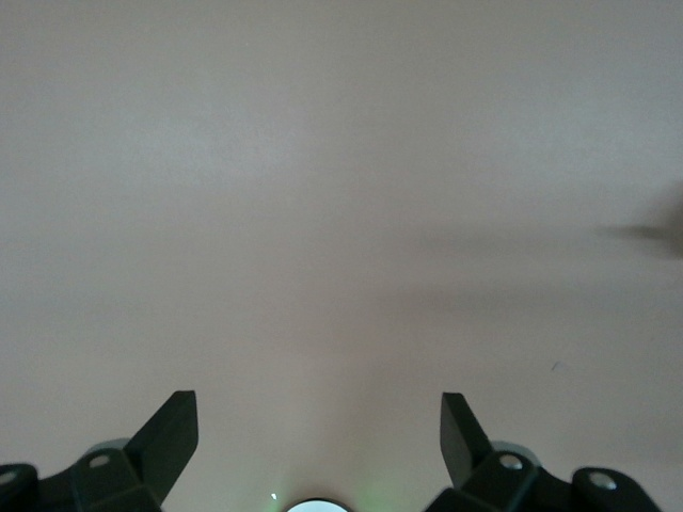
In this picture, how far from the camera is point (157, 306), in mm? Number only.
647
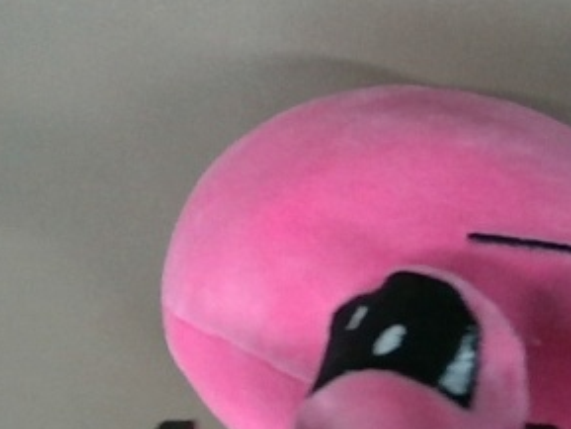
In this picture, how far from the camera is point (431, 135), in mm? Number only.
201
